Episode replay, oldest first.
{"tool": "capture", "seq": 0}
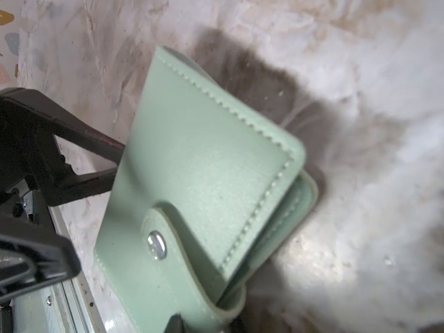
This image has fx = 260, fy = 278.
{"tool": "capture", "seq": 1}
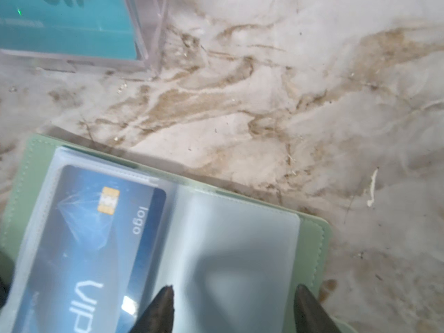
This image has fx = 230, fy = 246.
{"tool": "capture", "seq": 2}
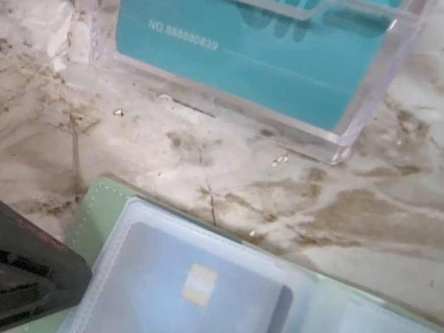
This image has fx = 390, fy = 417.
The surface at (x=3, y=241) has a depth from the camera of nine centimetres.
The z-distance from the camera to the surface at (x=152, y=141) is fifteen centimetres.
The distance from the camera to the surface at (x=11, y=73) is sixteen centimetres.
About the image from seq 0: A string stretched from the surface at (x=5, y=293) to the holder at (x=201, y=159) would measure nine centimetres.
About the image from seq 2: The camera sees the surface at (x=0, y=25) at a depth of seventeen centimetres.
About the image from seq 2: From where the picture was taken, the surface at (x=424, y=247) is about fourteen centimetres away.
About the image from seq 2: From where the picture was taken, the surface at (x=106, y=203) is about fourteen centimetres away.
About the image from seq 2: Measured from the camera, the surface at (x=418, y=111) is sixteen centimetres away.
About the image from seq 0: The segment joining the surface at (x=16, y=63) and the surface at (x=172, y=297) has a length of sixty-three centimetres.
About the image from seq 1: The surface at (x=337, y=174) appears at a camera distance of twelve centimetres.
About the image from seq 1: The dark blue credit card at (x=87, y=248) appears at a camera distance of eleven centimetres.
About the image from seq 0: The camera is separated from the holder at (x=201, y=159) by eight centimetres.
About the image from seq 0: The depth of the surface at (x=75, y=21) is twenty-two centimetres.
